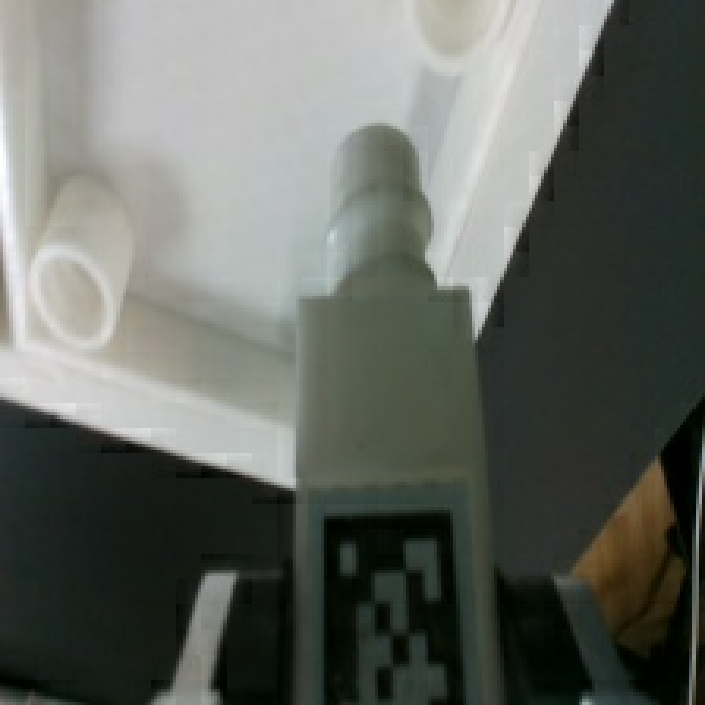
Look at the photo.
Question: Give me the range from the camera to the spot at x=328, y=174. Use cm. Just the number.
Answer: 20.8

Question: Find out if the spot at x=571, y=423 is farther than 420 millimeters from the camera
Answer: no

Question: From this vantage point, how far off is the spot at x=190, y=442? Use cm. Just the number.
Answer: 23.7

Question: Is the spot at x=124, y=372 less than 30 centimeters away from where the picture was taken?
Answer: yes

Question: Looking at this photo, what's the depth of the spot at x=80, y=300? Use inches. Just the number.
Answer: 8.2

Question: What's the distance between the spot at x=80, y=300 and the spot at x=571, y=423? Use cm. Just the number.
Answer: 24.7

